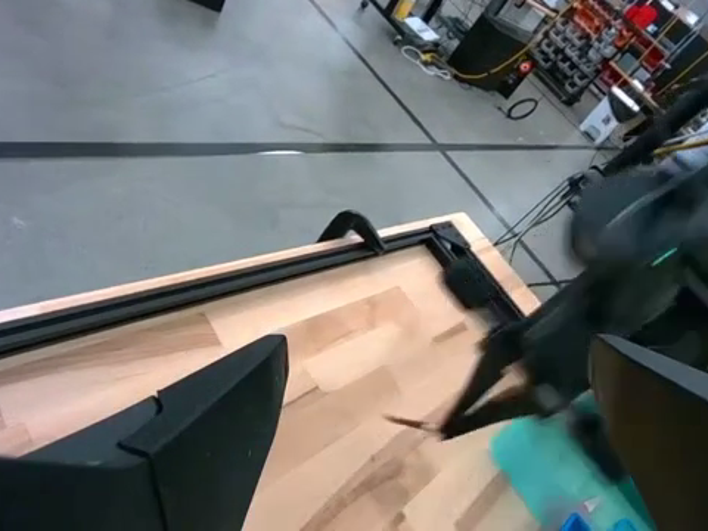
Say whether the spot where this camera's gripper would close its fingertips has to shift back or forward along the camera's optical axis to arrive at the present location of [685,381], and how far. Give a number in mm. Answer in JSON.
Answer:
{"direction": "back", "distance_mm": 33}

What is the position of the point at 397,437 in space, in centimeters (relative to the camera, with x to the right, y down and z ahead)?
(4.7, 18.4, 50.6)

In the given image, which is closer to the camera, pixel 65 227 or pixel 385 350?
pixel 385 350

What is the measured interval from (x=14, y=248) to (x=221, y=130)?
1062 mm

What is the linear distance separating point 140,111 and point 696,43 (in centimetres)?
516.3

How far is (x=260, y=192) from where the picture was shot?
6.881ft

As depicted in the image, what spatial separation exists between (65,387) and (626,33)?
5981mm

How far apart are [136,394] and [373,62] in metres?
3.756

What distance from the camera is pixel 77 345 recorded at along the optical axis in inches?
16.22

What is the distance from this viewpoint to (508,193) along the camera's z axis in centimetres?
343.6

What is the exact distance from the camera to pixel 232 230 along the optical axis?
187.5cm

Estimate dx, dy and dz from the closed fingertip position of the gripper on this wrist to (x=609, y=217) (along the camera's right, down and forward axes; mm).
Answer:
(128, -48, 156)

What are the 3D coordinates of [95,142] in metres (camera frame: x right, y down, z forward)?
(-0.938, -0.449, 1.829)

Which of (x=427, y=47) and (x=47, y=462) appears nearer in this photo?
(x=47, y=462)

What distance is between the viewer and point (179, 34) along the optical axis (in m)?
2.604

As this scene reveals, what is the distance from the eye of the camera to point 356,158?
2.686m

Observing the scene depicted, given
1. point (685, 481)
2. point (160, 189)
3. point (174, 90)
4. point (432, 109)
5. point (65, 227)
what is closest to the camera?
point (685, 481)

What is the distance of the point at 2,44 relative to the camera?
1.917 m

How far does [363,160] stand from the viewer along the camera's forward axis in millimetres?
2711

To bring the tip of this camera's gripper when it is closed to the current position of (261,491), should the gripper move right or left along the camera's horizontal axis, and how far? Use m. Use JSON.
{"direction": "left", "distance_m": 0.097}

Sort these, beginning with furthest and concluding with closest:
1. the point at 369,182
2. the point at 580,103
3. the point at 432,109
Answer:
the point at 580,103 → the point at 432,109 → the point at 369,182

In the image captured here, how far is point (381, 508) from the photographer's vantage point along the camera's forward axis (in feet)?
1.461

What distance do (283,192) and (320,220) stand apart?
20.6 centimetres

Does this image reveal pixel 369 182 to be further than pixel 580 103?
No

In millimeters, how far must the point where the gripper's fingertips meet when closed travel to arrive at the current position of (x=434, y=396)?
489

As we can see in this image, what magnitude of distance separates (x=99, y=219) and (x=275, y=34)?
2.093m

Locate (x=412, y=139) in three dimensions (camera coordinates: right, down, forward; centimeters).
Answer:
(40.0, -85.3, 321.8)
